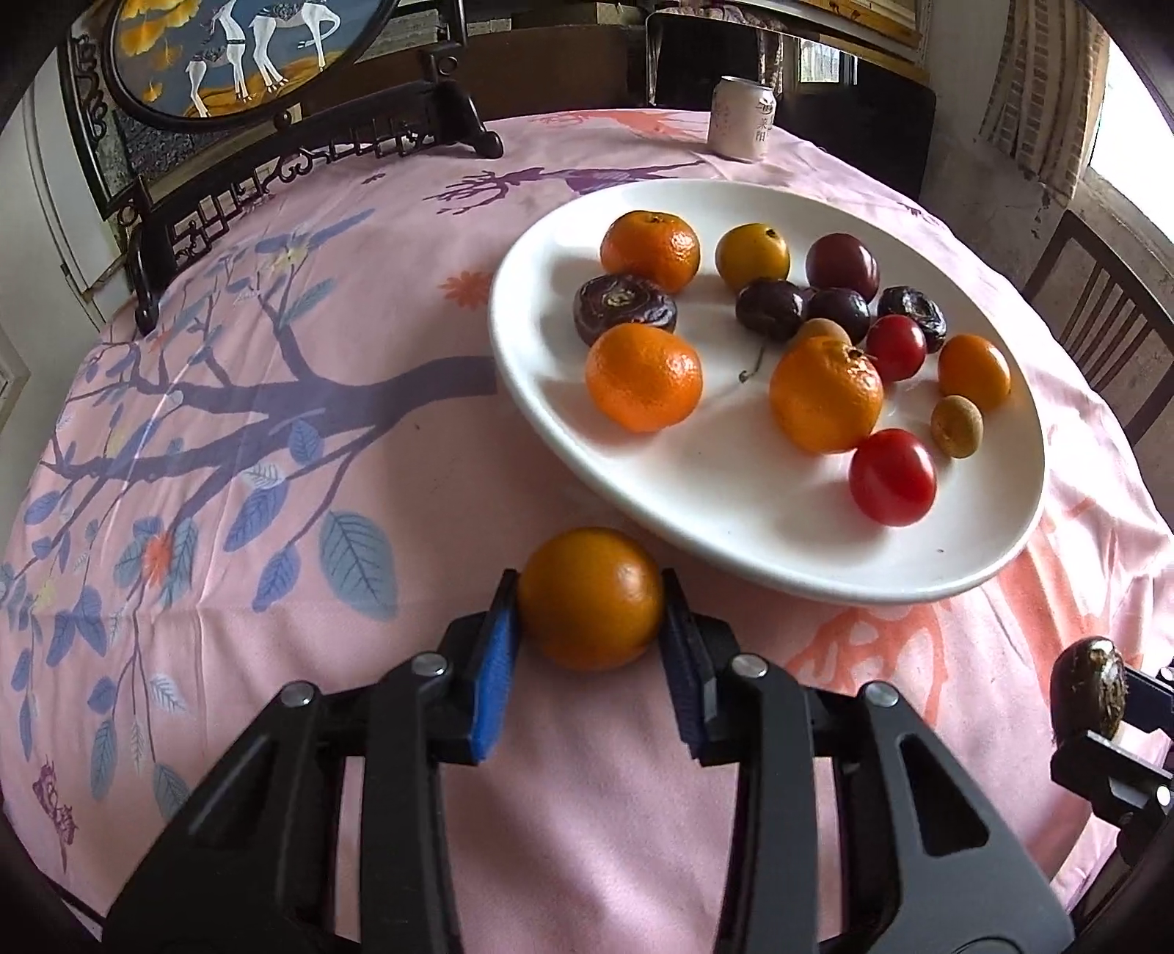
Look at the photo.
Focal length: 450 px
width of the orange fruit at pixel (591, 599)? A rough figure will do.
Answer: ~0.03 metres.
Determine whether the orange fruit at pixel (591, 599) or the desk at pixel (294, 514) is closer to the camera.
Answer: The orange fruit.
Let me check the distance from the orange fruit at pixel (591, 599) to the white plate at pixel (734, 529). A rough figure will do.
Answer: ~0.05 metres.
